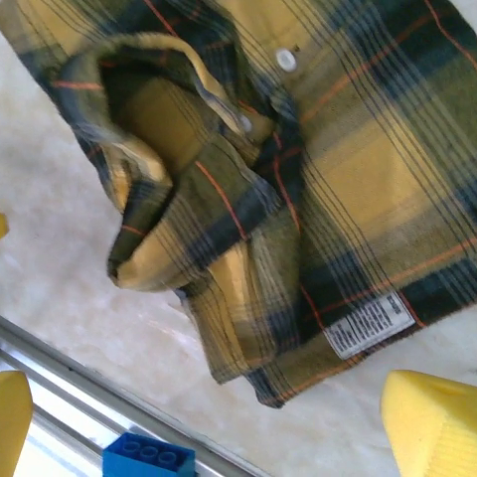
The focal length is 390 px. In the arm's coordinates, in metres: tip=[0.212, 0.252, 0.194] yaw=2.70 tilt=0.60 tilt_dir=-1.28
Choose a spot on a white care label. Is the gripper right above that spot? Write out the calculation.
White care label: at (384, 317)
Going straight down, the gripper lands at: (310, 297)
Gap right in the image: about 0.040 m
Gap up in the image: about -0.010 m
Image right, in the arm's axes = (cos(yaw), sin(yaw)) = (cos(2.70), sin(2.70)) = (-0.904, 0.427)
Image up, in the arm's axes = (-sin(yaw), cos(yaw)) = (-0.427, -0.904)
Move = gap right * image right + gap up * image up = 0.040 * (-0.904, 0.427) + (-0.010) * (-0.427, -0.904) = (-0.032, 0.026) m
New position = tip + move = (0.212, 0.252) + (-0.032, 0.026) = (0.180, 0.278) m
Length of the move = sqrt((-0.032)^2 + 0.026^2) = 0.041 m
Lined up (within 0.02 m)? 0.041 >= 0.02, so no
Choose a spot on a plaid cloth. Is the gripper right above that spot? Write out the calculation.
Plaid cloth: at (335, 184)
Going straight down, the gripper lands at: (310, 297)
Gap right in the image: about 0.016 m
Gap up in the image: about 0.065 m
Image right, in the arm's axes = (cos(yaw), sin(yaw)) = (cos(2.70), sin(2.70)) = (-0.904, 0.427)
Image up, in the arm's axes = (-sin(yaw), cos(yaw)) = (-0.427, -0.904)
Move = gap right * image right + gap up * image up = 0.016 * (-0.904, 0.427) + 0.065 * (-0.427, -0.904) = (-0.042, -0.052) m
New position = tip + move = (0.212, 0.252) + (-0.042, -0.052) = (0.170, 0.200) m
Length of the move = sqrt((-0.042)^2 + (-0.052)^2) = 0.067 m
Lined up (within 0.02 m)? 0.067 >= 0.02, so no
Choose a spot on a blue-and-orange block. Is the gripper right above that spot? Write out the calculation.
Blue-and-orange block: at (138, 456)
Going straight down, the gripper lands at: (310, 297)
Gap right in the image: about -0.125 m
Gap up in the image: about -0.127 m
Image right, in the arm's axes = (cos(yaw), sin(yaw)) = (cos(2.70), sin(2.70)) = (-0.904, 0.427)
Image up, in the arm's axes = (-sin(yaw), cos(yaw)) = (-0.427, -0.904)
Move = gap right * image right + gap up * image up = -0.125 * (-0.904, 0.427) + (-0.127) * (-0.427, -0.904) = (0.167, 0.061) m
New position = tip + move = (0.212, 0.252) + (0.167, 0.061) = (0.379, 0.313) m
Length of the move = sqrt(0.167^2 + 0.061^2) = 0.178 m
Lined up (within 0.02 m)? 0.178 >= 0.02, so no
